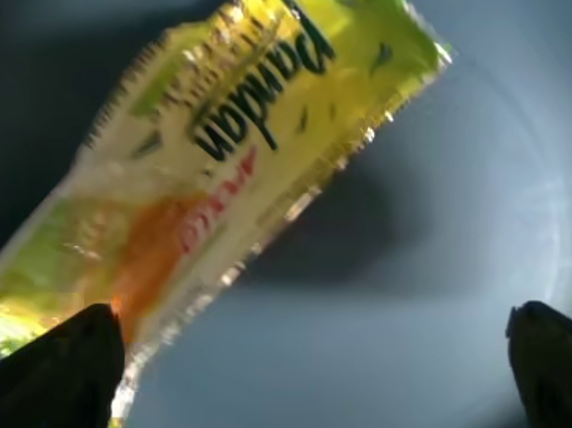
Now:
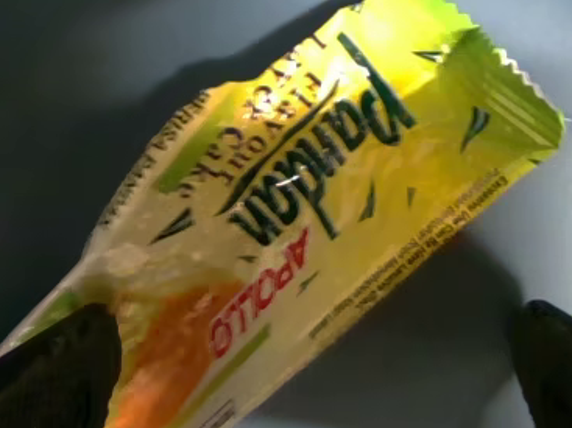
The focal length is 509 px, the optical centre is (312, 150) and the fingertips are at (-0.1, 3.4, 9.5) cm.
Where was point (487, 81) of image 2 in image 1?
[390, 22]
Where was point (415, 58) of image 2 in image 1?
[336, 5]
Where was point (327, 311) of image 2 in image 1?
[271, 204]
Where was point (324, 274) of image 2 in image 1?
[269, 179]
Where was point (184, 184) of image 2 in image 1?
[153, 110]
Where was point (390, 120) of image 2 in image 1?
[318, 56]
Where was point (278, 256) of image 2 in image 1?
[231, 169]
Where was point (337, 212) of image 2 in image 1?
[278, 130]
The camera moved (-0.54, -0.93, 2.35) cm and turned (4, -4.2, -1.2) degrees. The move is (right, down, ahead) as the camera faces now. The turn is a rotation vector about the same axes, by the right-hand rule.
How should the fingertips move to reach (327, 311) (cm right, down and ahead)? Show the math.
Match in image 1: (271, 204)
Lens distortion: small
With the camera's turn undone = (271, 204) rotated by (-4, 4.2, 1.2) degrees = (307, 240)
Disparity in y = 240 - 311 = -71 px
Pixels from centre = 240 - 150 = 90 px
Depth = (focal length · move down - pixels from centre · move ahead) / disparity = (509 · (-0.93) - 90 · 2.35) / (-71) = (-473.37 - 211.5) / (-71) = -684.87 / (-71) = 9.6 cm
Right of the camera = (x - centre x) · depth / focal length = (327 - 312) · 9.6 / 509 = 0.3 cm
Down from the camera = (y - centre y) · depth / focal length = (311 - 150) · 9.6 / 509 = 3.0 cm
Offset = (right, down, depth) - fingertips = (0.3, 3.0, 9.6) - (-0.1, 3.4, 9.5) = (0.4, -0.4, 0.1) cm
If I closed now, would that point be between the fingertips? yes
